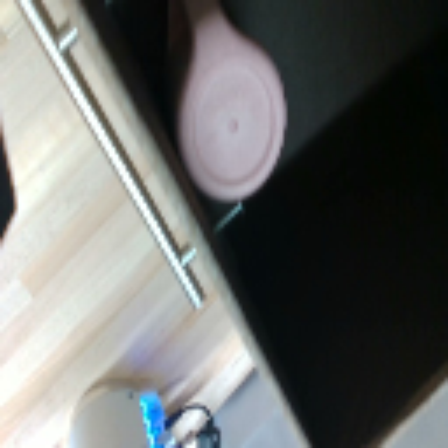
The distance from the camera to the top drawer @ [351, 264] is 36.2 cm.
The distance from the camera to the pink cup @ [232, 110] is 27.3 cm.
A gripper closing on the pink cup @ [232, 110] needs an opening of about 6.8 cm.
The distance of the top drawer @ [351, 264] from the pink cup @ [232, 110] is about 15.6 cm.
